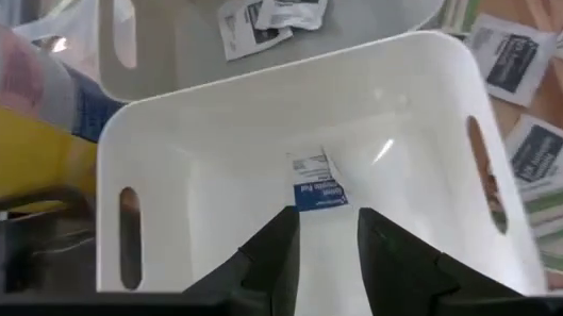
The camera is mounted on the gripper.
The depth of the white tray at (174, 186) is 242 mm.
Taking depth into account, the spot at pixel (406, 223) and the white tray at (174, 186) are 157 mm apart.
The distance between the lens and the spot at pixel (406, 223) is 211 mm.
